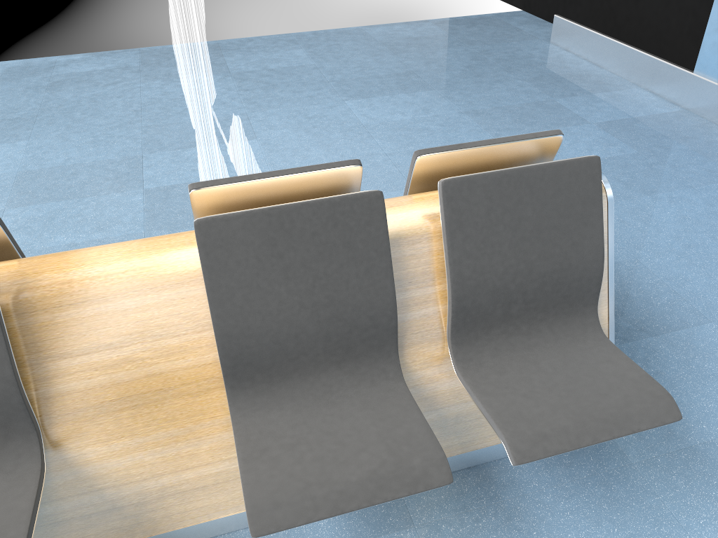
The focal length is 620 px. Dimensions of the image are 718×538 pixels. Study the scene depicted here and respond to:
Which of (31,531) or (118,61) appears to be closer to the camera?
(31,531)

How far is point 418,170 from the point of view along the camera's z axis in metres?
1.86

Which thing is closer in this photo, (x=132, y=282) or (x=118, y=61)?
(x=132, y=282)

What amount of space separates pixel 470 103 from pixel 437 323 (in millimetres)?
3154

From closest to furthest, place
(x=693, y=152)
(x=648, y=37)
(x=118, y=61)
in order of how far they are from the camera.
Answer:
(x=693, y=152) < (x=648, y=37) < (x=118, y=61)

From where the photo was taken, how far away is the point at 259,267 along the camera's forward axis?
1.58 metres

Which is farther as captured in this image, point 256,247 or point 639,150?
point 639,150

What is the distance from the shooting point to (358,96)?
4.77 m

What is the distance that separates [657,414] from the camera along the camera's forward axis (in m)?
1.63

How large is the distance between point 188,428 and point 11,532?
47cm

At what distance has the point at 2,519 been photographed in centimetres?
142

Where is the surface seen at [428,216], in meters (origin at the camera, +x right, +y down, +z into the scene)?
(0.20, -0.15, 1.76)

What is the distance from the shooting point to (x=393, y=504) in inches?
73.9

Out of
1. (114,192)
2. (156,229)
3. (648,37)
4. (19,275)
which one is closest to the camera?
(19,275)

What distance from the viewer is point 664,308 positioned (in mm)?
2606

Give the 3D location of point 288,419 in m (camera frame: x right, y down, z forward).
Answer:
(-0.19, 0.40, 1.66)

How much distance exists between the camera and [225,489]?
1779 mm

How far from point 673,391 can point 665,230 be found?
3.82 ft

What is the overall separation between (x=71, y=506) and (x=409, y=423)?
36.9 inches

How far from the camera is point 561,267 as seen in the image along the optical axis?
1.81m

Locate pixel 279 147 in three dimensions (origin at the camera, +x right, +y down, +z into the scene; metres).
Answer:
(-0.52, -0.79, 4.02)

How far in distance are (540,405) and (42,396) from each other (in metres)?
1.29

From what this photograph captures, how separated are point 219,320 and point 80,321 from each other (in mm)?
346
